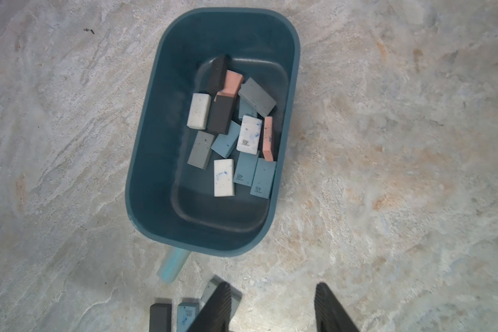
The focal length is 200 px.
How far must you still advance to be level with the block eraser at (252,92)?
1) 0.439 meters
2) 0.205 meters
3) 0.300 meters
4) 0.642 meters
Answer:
2
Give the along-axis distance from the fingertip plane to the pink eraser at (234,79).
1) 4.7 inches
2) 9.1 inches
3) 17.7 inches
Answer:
2
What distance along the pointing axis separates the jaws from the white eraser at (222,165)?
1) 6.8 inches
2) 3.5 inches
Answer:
1
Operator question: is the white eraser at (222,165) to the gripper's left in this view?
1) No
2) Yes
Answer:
2
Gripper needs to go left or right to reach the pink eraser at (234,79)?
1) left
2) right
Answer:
1
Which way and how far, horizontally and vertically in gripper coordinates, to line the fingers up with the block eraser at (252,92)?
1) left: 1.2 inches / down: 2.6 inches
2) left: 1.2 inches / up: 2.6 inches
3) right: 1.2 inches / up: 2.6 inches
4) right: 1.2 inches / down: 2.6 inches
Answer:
2
